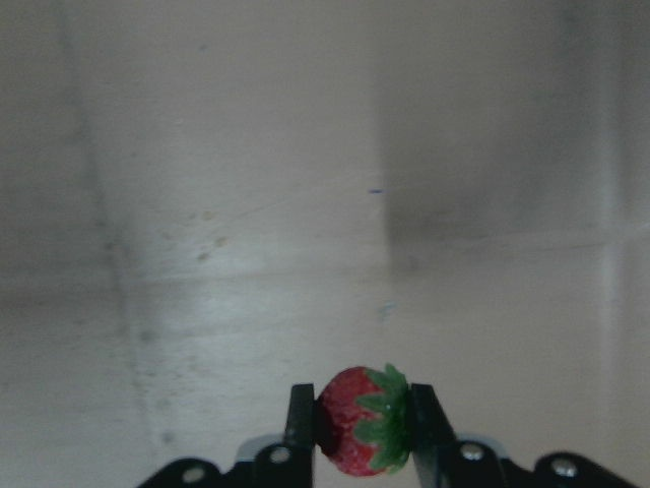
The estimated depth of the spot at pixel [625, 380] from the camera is 24.7 cm.
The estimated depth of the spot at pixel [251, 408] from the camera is 25.1 cm.
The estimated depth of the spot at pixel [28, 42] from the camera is 21.3 cm.
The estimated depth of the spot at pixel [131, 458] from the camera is 25.7 cm.
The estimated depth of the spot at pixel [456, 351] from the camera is 24.4 cm.
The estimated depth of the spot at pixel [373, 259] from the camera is 23.4 cm.
